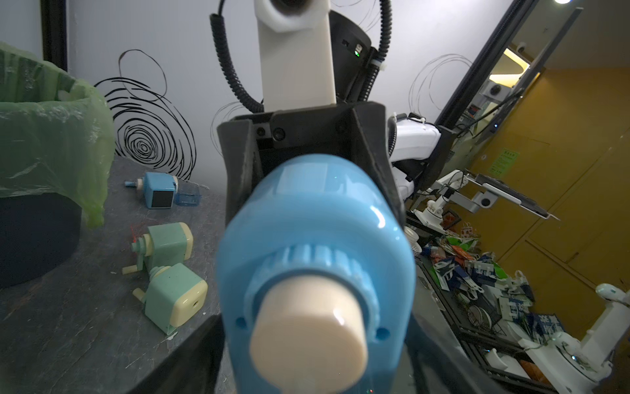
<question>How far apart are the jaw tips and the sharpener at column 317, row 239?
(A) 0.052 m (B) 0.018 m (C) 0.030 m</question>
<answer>A</answer>
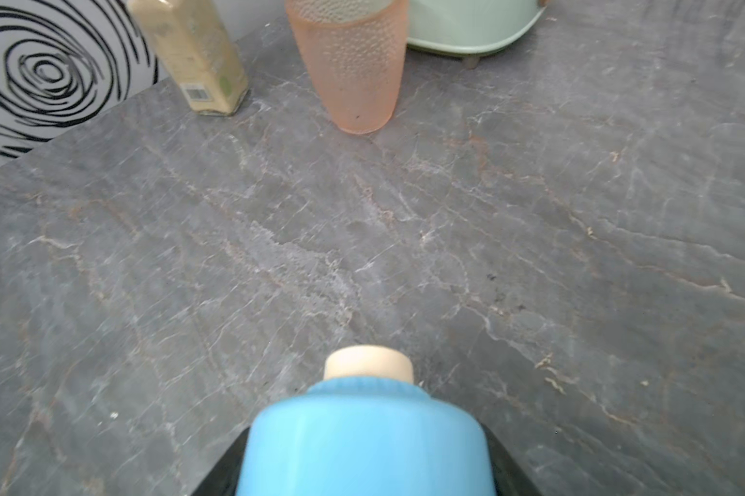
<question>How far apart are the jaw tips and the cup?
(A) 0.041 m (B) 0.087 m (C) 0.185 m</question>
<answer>C</answer>
